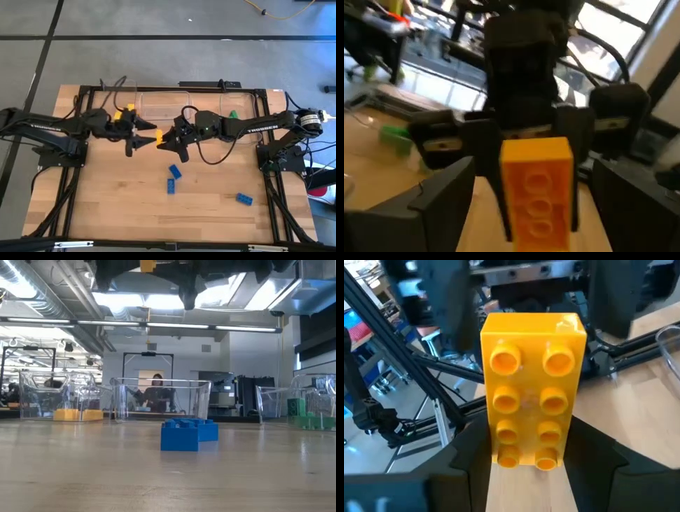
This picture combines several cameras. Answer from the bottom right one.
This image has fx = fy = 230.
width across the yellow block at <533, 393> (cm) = 3
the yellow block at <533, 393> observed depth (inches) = 3
